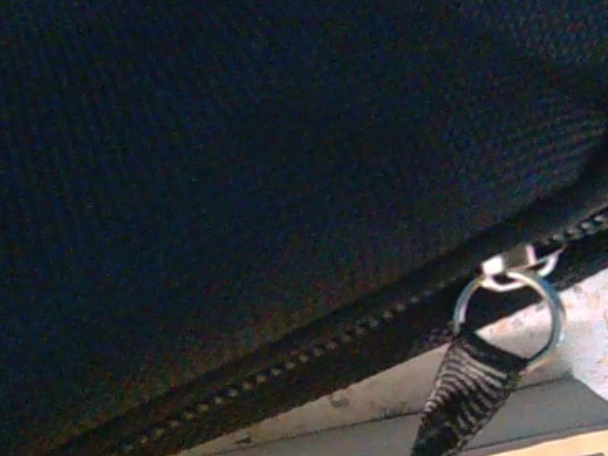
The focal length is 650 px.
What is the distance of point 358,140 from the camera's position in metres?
0.071

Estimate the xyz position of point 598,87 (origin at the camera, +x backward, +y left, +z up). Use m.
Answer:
(-0.074, -0.034, 0.016)

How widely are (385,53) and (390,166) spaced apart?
1.4 cm

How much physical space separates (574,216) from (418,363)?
0.063 metres

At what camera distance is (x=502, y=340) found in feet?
0.418

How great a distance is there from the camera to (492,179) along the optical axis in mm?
69

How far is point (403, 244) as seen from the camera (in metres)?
0.068

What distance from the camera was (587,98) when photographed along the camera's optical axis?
73 mm

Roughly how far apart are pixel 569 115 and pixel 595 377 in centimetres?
8.1

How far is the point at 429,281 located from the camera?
6.9 cm

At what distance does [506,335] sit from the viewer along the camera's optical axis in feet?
0.417

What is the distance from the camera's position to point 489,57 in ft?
0.243

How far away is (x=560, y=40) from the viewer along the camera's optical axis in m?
0.076

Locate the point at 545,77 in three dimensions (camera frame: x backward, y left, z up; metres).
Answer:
(-0.074, -0.028, 0.017)

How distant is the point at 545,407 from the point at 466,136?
74 millimetres

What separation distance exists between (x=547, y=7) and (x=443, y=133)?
0.073 feet

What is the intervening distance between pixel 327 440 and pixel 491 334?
3.9cm

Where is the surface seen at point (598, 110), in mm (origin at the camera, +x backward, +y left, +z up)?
(-73, -34, 13)
